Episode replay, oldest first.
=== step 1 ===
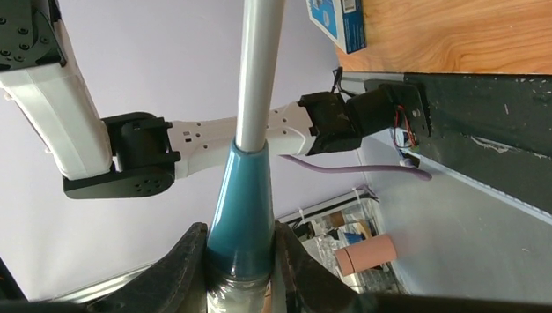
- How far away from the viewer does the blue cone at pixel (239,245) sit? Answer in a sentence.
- In camera coordinates, the blue cone at pixel (239,245) has a depth of 10.2 cm.
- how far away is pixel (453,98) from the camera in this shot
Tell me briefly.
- The image puts pixel (453,98) at a depth of 43.0 cm.
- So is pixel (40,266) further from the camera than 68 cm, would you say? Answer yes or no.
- yes
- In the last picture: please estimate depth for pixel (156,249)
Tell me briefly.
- Judging by eye, pixel (156,249) is 92.2 cm from the camera.
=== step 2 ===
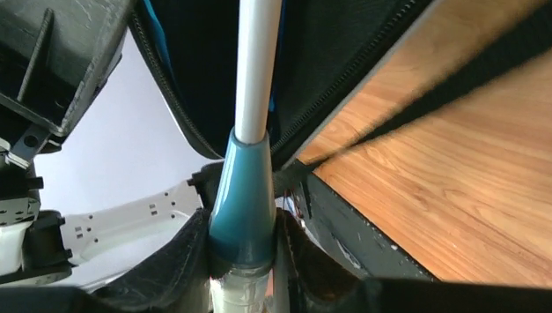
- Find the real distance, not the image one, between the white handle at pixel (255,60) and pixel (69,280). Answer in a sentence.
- A string stretched from the white handle at pixel (255,60) to pixel (69,280) would measure 95.4 cm.
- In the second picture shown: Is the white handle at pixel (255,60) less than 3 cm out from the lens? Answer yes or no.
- no
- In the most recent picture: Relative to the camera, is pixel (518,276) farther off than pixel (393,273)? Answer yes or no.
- no
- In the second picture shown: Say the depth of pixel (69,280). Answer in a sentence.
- The estimated depth of pixel (69,280) from the camera is 83.5 cm.
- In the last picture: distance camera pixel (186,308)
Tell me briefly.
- The range from the camera to pixel (186,308) is 7.7 cm.
